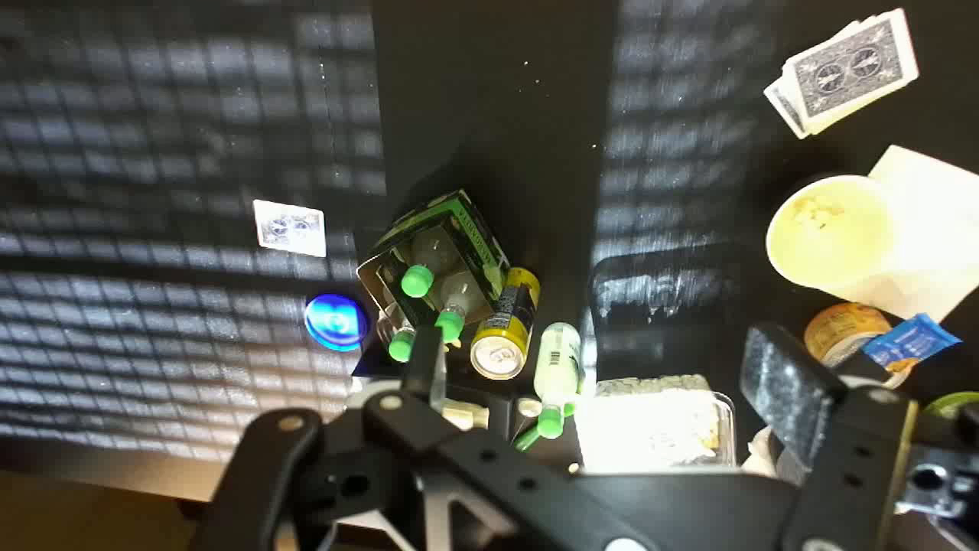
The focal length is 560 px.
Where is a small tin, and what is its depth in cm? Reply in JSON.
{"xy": [841, 329], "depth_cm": 59.1}
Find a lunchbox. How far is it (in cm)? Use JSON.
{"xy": [649, 424], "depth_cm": 71.2}
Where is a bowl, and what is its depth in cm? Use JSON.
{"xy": [834, 236], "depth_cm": 56.9}
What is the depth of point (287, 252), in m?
0.718
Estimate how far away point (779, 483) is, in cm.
9.5
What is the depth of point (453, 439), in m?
0.097
